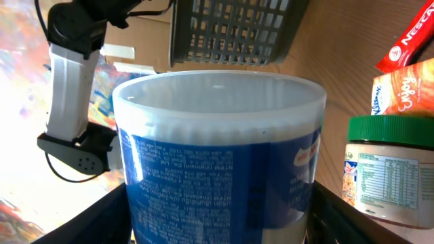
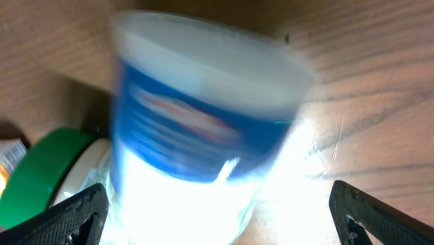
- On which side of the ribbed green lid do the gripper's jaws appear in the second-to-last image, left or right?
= left
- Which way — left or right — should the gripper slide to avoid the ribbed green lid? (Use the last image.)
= right
